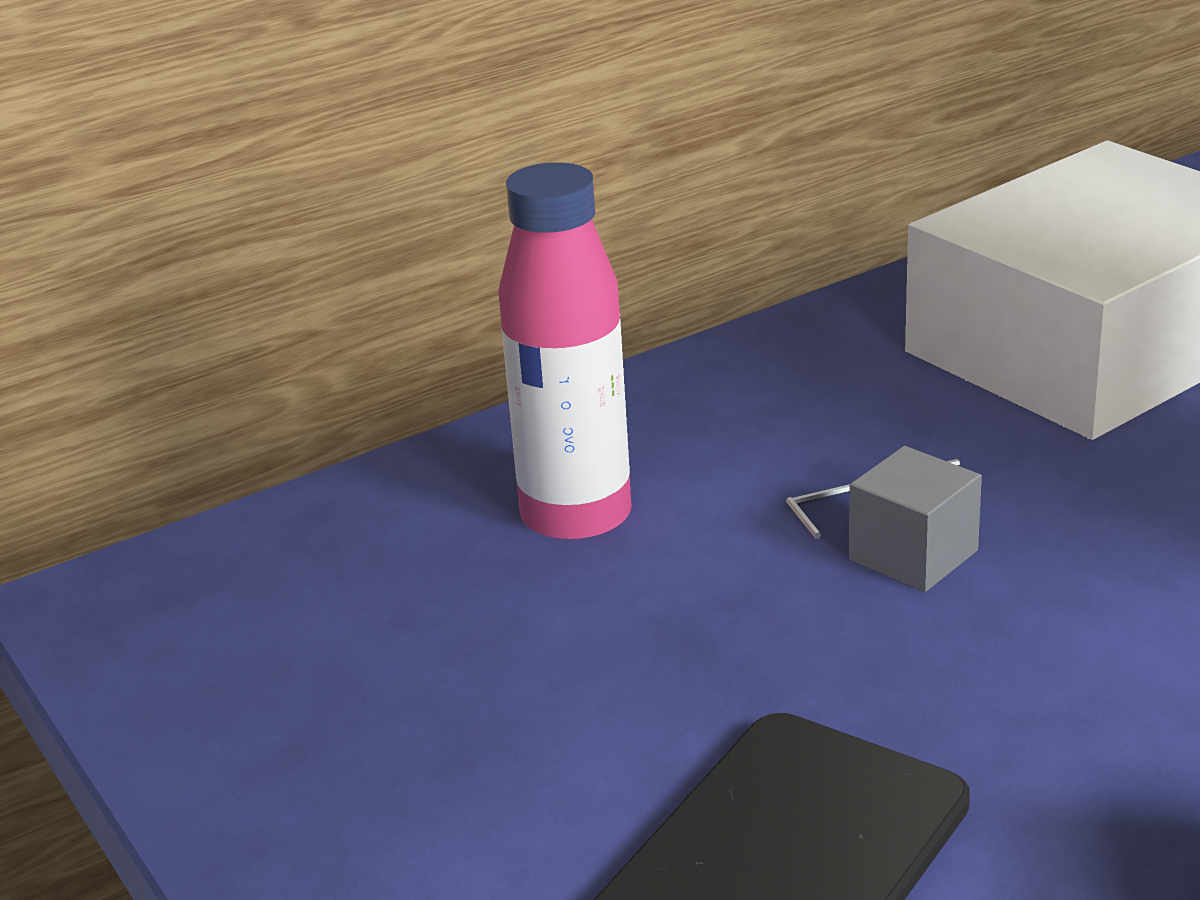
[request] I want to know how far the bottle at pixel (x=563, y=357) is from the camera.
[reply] Roughly 67.6 cm.
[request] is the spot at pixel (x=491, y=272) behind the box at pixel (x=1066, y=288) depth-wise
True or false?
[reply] true
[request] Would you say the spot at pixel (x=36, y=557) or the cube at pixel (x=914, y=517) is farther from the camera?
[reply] The spot at pixel (x=36, y=557), I'd say.
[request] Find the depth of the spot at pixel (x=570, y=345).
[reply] Roughly 67.4 cm from the viewpoint.
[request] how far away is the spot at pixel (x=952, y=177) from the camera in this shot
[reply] The spot at pixel (x=952, y=177) sits about 136.0 cm away.
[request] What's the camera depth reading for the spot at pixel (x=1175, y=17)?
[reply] About 141.8 cm.
